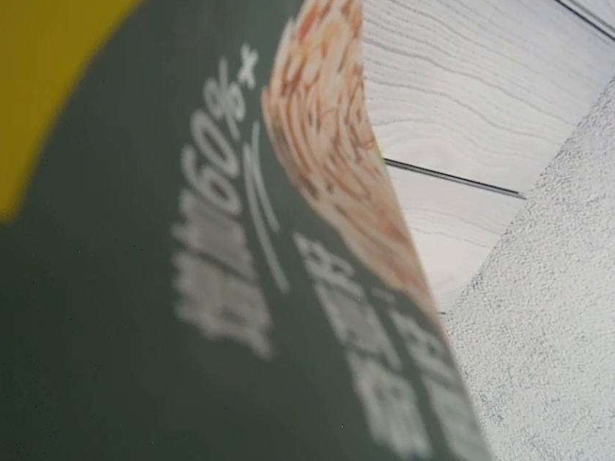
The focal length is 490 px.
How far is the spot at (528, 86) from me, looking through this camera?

421 mm.

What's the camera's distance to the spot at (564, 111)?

431 mm.

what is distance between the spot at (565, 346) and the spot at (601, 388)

41 mm.

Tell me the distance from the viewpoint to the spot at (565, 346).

486 mm.

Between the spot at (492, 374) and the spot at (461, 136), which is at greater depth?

The spot at (492, 374).

